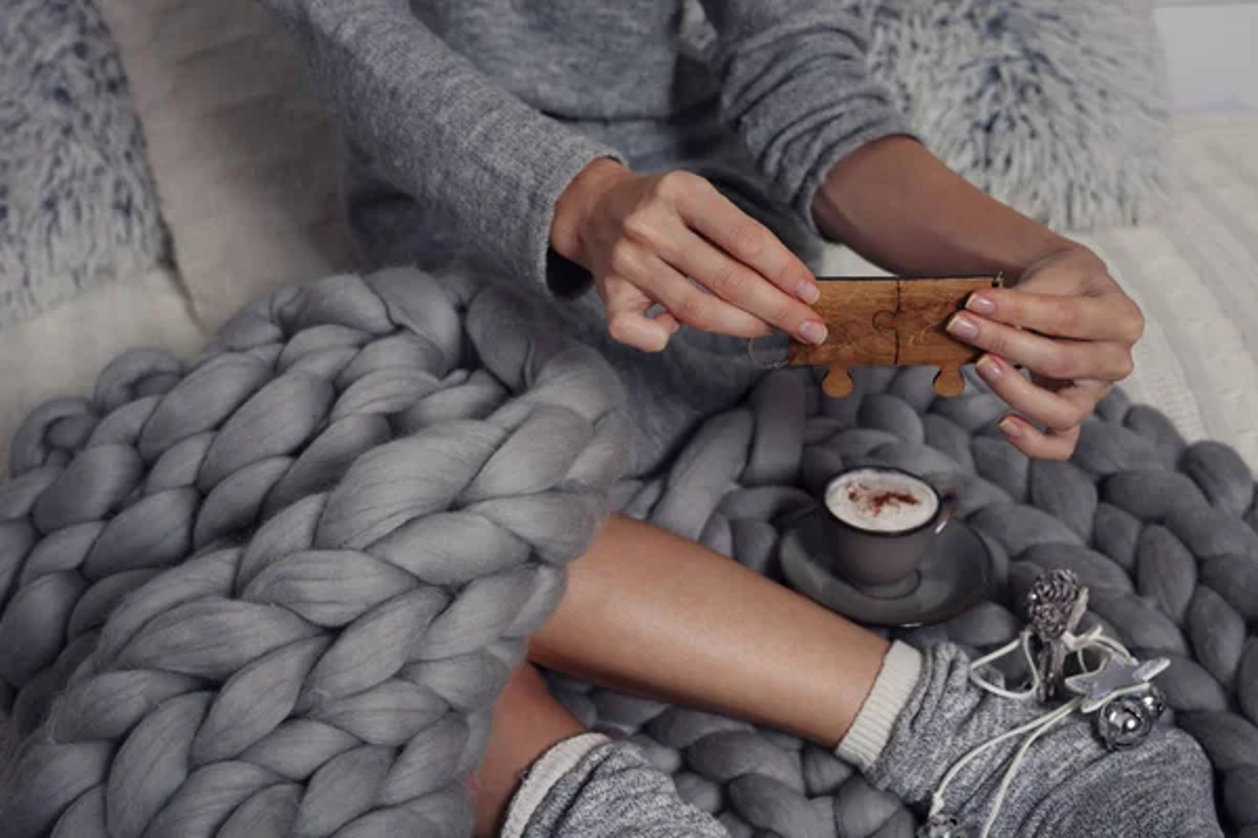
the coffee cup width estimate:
0.08m
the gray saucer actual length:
0.14m
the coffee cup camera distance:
1.27m
